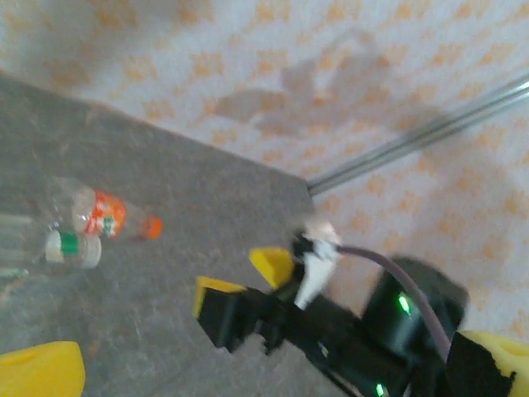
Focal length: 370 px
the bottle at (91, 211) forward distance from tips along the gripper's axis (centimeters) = 32.1
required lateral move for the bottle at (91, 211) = left
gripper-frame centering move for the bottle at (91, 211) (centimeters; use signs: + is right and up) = -20.3, -11.8
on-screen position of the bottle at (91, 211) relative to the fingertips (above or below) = above
